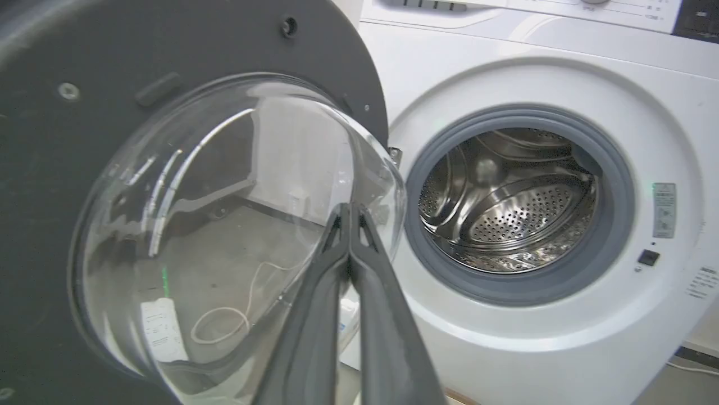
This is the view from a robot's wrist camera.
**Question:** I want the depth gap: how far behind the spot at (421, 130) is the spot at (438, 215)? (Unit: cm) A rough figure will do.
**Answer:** 39 cm

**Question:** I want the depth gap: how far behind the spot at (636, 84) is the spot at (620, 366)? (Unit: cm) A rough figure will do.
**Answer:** 10 cm

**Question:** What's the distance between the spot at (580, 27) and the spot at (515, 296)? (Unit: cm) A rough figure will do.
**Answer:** 41 cm

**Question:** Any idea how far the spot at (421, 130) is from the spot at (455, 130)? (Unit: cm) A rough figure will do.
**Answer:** 5 cm

